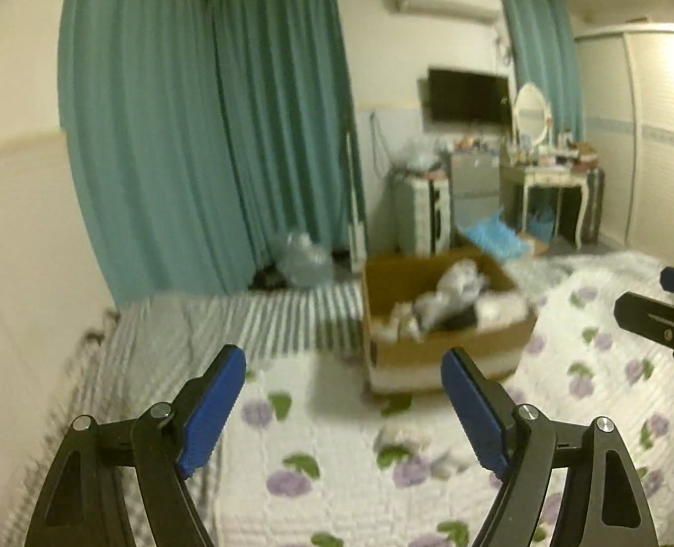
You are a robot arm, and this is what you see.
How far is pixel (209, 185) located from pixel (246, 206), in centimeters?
55.6 centimeters
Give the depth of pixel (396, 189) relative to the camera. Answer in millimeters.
2002 millimeters
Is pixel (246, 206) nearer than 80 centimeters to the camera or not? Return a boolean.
false
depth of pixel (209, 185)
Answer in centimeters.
152.5 centimeters
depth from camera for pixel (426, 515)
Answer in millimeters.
224 millimeters
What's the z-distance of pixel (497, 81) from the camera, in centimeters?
173.1 centimeters
